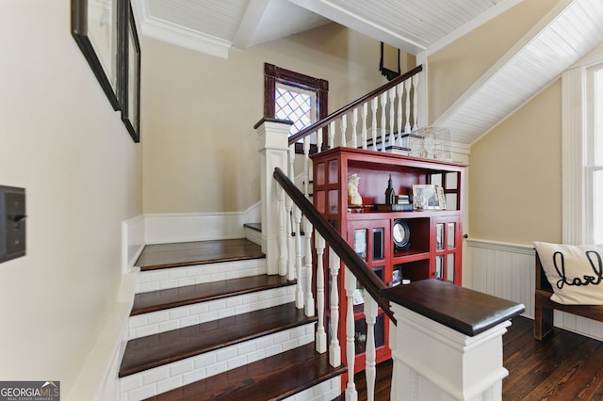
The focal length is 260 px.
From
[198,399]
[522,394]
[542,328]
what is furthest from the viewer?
[542,328]

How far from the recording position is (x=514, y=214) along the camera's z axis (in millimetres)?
2885

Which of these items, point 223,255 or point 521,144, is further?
point 521,144

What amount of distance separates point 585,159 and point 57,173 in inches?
149

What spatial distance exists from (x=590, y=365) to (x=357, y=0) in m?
3.52

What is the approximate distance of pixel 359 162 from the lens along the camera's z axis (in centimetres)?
211

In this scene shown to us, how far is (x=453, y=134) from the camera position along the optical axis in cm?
297

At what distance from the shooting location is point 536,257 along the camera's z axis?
251 centimetres

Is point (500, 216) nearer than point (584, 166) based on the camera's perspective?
No

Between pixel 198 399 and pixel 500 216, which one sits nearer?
pixel 198 399

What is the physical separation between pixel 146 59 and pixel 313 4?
5.40 ft

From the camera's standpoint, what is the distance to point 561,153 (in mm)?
2574

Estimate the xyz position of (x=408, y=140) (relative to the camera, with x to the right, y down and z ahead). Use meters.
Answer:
(1.10, -0.61, 2.66)

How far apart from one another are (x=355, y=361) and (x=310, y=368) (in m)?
0.63

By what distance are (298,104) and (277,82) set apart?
396mm

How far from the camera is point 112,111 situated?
1.16 m

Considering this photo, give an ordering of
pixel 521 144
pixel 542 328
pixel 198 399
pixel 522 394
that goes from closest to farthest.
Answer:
pixel 198 399, pixel 522 394, pixel 542 328, pixel 521 144

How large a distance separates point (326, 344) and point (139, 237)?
5.41ft

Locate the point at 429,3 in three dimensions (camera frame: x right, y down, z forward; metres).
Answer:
(1.14, -1.76, 2.31)

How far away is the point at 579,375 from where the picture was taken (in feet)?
6.32

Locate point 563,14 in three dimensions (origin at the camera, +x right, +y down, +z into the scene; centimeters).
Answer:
(205, -146, 203)

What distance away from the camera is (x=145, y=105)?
2.49 m

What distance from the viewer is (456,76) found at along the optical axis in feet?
8.70
